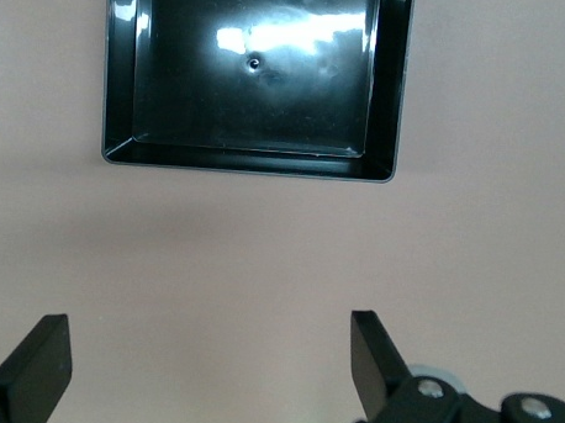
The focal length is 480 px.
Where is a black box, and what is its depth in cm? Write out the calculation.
Position in the image: (122, 54)
Edge pixels: (106, 47), (405, 68)
Span in the image = √((405 - 106)² + (68 - 47)²) = 300 px
True span ≈ 33.1 cm
Depth = focal length × true span / span in the image = 480 × 33.1 / 300 = 53.0 cm
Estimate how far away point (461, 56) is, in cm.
59.2
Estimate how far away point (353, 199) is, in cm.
62.2
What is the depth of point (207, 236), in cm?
63.2
